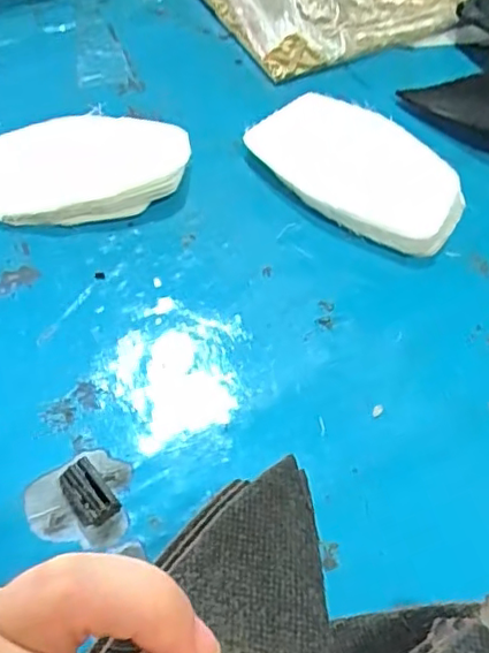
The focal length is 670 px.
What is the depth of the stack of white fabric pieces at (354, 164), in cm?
29.9
